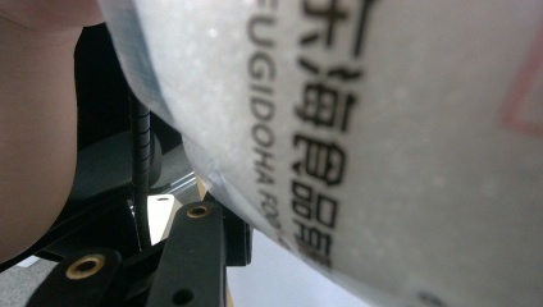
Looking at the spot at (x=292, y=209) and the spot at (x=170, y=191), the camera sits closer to the spot at (x=292, y=209).
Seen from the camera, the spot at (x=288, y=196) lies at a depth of 6.2cm.
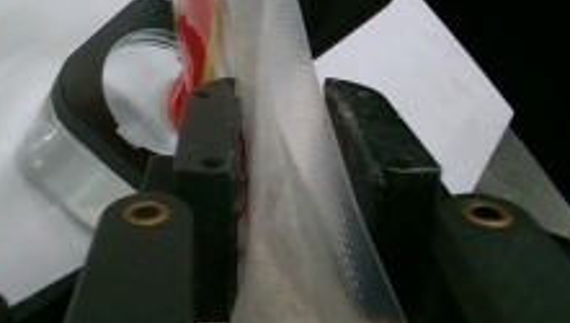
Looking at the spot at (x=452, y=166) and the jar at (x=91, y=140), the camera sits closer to the jar at (x=91, y=140).
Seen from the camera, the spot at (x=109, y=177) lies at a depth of 21.4cm.
